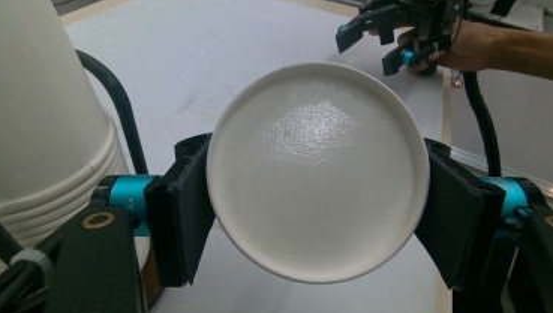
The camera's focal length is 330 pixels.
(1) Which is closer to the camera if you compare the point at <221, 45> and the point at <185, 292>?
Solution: The point at <185, 292>
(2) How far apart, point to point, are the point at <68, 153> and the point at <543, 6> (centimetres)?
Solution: About 350.2 cm
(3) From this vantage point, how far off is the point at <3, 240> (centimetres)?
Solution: About 10.6 cm
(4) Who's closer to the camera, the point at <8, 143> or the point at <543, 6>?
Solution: The point at <8, 143>
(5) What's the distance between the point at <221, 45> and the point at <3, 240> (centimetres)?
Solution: About 39.0 cm
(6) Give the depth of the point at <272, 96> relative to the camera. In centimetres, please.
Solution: About 9.2 cm
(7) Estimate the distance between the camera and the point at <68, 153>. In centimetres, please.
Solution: About 12.2 cm
